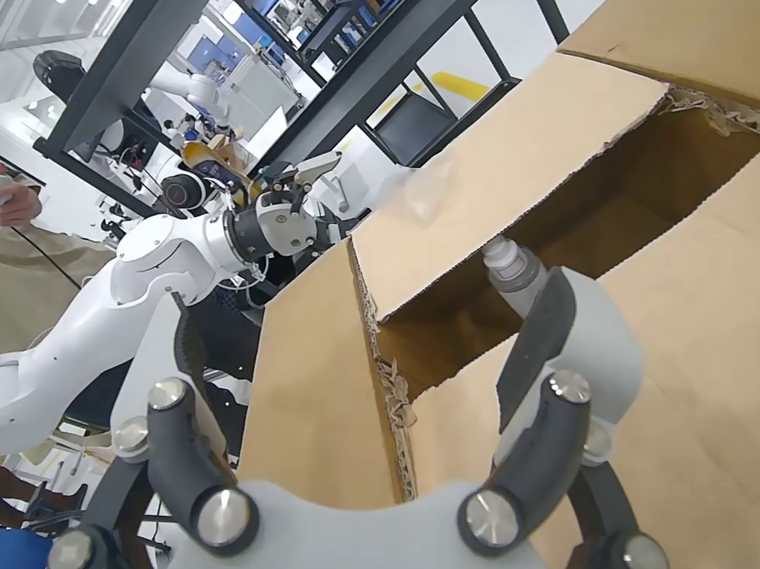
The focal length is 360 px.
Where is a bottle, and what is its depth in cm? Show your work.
Location: (516, 272)
Opposite edges: (496, 288), (534, 254)
Size in the image = sqrt((534 - 496)^2 + (288 - 254)^2) = 51 px
Physical size ≈ 3.7 cm
Depth = focal length * physical size / size in the image = 360 * 3.7 / 51 = 26.1 cm
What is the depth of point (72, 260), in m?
0.621
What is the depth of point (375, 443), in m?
0.193
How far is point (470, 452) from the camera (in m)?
0.165
